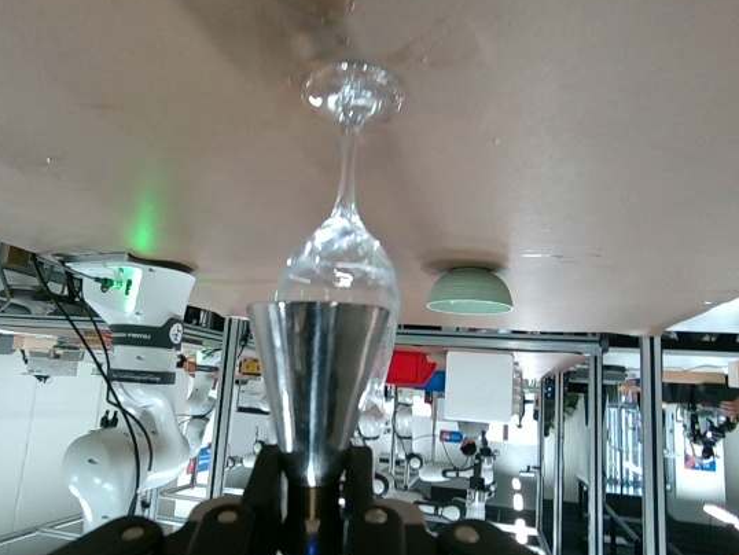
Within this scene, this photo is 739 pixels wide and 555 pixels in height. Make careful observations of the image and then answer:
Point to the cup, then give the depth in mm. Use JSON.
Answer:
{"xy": [320, 372], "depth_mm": 141}

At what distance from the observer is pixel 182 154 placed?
0.471 m

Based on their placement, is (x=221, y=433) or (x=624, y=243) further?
(x=221, y=433)

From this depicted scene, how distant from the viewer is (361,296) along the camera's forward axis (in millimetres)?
323

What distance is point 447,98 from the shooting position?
359 mm

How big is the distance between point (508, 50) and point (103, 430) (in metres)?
0.824

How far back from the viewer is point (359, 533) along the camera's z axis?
110 mm

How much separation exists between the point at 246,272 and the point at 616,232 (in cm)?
61.1

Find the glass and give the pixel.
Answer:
(341, 241)

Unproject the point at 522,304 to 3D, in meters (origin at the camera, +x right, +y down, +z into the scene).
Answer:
(0.315, 0.056, 1.112)

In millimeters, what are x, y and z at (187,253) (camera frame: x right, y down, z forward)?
(-292, -38, 843)

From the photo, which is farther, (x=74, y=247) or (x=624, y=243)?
(x=74, y=247)

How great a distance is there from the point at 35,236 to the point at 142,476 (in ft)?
1.341

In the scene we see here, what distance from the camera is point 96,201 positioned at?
60.9 cm

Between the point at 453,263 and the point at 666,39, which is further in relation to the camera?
the point at 453,263

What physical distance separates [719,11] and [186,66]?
295 millimetres

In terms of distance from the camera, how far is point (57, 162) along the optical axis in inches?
19.76

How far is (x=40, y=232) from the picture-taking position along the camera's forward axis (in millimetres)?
768

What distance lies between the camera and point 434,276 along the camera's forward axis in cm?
90.7
